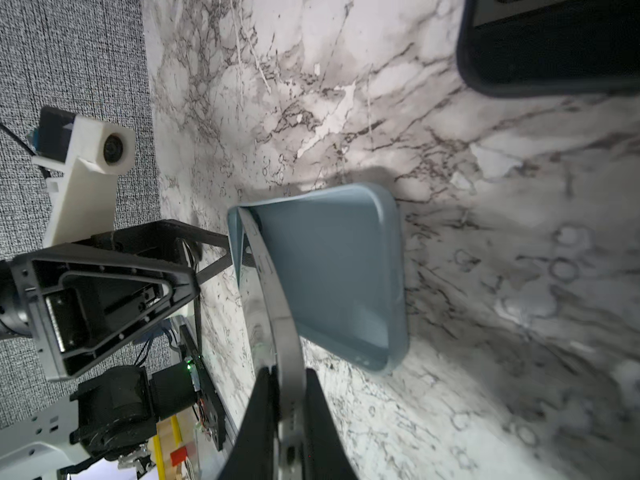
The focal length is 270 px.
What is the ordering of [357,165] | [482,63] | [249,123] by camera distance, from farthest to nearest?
[249,123], [357,165], [482,63]

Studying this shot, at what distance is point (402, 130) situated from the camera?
0.329 ft

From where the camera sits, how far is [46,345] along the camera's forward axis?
0.414ft

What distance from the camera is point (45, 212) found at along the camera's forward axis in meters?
0.46

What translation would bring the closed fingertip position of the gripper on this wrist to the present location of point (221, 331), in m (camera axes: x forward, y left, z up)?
(0.213, 0.106, -0.053)

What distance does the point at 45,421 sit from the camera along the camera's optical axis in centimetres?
29.1

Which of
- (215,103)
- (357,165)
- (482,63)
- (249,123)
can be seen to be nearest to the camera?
(482,63)

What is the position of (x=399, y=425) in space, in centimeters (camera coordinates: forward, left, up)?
(12.2, -3.3, -7.5)

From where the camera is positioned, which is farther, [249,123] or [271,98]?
[249,123]

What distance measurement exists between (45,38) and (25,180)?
0.772 ft

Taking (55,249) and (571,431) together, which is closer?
(571,431)

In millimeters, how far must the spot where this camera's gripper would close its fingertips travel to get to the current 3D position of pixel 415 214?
73

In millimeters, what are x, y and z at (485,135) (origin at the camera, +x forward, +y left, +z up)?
(82, -47, 28)

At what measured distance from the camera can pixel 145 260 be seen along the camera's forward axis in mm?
134

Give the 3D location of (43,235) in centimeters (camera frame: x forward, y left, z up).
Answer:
(46.7, 54.3, 0.8)

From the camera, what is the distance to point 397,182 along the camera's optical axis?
0.10m

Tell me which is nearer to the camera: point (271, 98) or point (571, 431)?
point (571, 431)

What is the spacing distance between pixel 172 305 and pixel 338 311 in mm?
89

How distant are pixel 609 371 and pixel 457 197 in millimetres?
51

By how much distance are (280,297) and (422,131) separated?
0.238ft

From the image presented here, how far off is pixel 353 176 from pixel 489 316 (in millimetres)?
69

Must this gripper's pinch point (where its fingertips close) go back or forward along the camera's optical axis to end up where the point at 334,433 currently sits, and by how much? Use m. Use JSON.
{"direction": "back", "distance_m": 0.028}

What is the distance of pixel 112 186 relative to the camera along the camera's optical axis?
183mm

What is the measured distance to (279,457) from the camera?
7.3 centimetres

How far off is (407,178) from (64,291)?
0.569ft

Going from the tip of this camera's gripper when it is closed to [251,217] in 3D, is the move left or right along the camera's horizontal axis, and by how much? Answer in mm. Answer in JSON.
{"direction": "left", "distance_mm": 34}

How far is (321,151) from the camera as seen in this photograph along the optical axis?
134 millimetres
